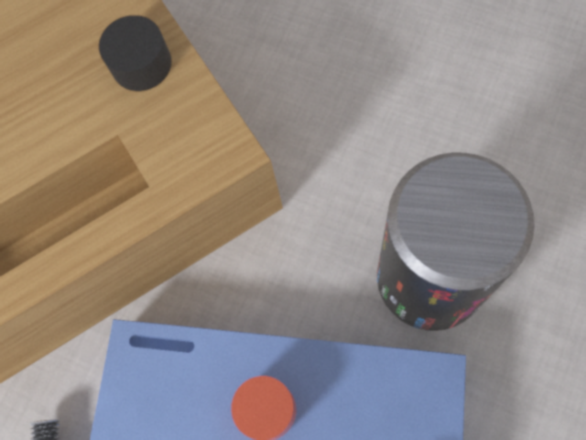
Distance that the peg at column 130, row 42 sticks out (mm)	22
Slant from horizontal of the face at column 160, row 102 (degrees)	0
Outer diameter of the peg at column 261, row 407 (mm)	32
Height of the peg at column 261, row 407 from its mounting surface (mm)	25
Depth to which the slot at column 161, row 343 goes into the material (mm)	7
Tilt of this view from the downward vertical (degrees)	19
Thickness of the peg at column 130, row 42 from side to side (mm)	35
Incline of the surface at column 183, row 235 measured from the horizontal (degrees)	90
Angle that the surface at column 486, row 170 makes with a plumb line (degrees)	90
